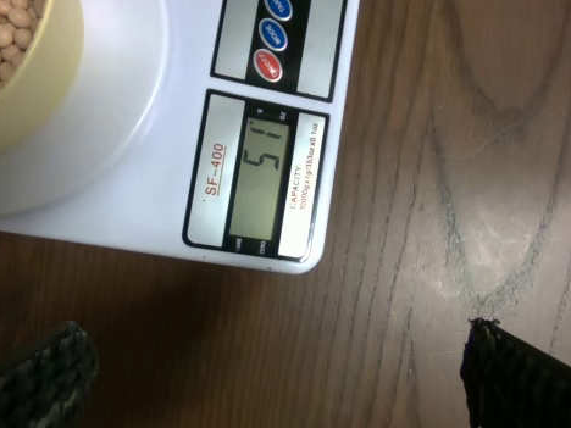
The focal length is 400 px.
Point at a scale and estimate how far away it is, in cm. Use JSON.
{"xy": [175, 166], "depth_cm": 16.6}
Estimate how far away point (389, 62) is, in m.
0.205
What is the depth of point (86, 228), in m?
0.155
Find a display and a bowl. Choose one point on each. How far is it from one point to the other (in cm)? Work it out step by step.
Display: at (261, 166), depth ≈ 17.5 cm
Bowl: at (28, 99), depth ≈ 11.9 cm
Difference across the image ≈ 6.9 cm
Depth difference = 17.5 − 11.9 = 5.6 cm
Straight-line distance = √(difference across the image² + depth difference²) = √(6.9² + 5.6²) = 8.9 cm
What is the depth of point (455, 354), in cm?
19.6
